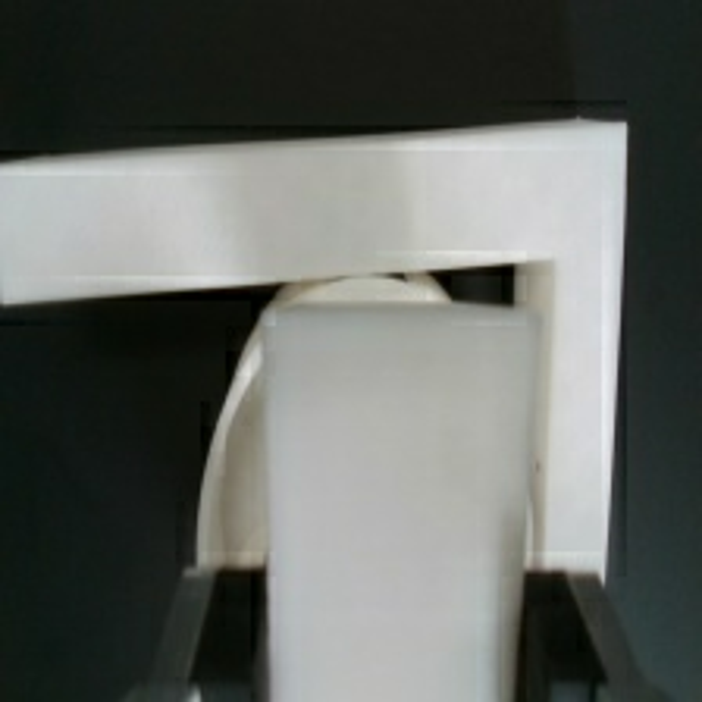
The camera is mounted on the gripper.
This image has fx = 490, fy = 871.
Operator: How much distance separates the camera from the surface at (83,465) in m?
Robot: 0.170 m or so.
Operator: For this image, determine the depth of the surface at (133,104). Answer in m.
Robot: It's roughly 0.155 m from the lens.
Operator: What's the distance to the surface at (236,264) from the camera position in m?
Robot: The surface at (236,264) sits about 0.135 m away.
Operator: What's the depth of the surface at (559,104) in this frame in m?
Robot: Somewhere near 0.164 m.
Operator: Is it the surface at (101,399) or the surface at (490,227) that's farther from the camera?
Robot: The more distant is the surface at (101,399).
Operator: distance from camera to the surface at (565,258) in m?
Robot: 0.141 m or so.
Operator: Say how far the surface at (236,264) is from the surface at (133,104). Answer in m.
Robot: Approximately 0.052 m.
